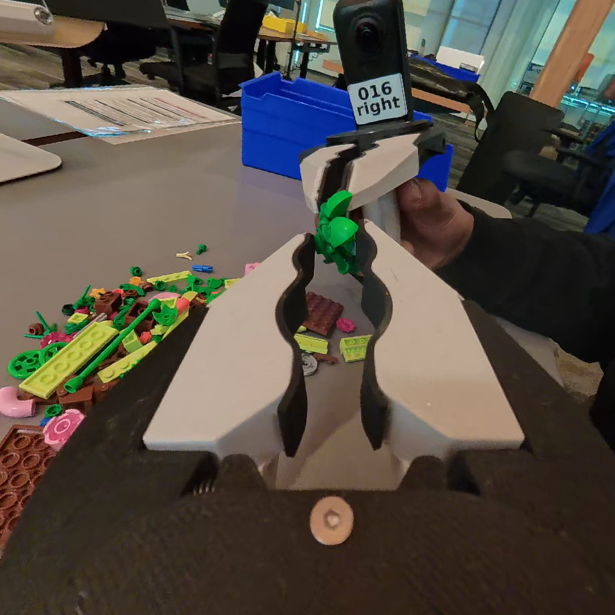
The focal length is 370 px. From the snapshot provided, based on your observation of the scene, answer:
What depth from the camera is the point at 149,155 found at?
1.530 feet

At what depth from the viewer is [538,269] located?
32.9 cm

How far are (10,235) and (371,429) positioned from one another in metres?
0.312

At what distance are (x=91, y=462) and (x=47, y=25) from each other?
380 millimetres

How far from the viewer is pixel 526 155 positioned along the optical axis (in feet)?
6.188

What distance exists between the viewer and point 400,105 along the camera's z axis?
24.9cm

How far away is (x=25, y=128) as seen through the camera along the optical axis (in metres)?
0.455

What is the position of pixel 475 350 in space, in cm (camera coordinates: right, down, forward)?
(3.8, 0.9, 8.1)

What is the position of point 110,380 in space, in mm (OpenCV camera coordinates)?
(-104, 37, 213)

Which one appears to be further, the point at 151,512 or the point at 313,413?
the point at 313,413

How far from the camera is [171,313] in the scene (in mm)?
242

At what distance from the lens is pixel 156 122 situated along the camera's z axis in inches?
22.47

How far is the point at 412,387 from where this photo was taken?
74mm

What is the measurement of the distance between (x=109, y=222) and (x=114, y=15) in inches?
7.98

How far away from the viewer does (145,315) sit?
23.8 cm

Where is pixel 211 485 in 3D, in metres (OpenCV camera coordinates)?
(-0.016, 0.029, 0.067)

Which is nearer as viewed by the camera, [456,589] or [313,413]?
[456,589]

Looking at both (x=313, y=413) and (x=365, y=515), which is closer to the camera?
(x=365, y=515)

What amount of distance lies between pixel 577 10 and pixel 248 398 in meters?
3.028

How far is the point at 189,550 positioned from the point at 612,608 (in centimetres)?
5.1

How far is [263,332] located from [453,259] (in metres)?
0.276
